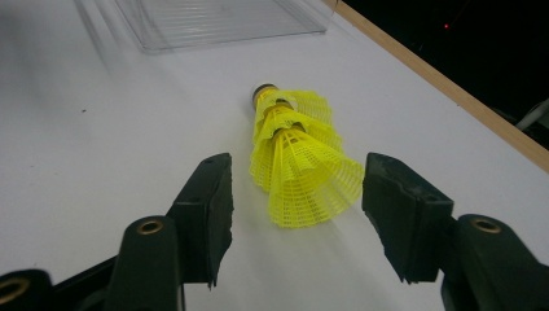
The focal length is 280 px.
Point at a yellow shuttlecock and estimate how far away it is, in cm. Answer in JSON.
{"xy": [302, 169], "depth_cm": 16.2}
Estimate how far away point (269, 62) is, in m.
0.317
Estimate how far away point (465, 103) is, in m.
0.395
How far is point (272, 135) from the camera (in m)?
0.185
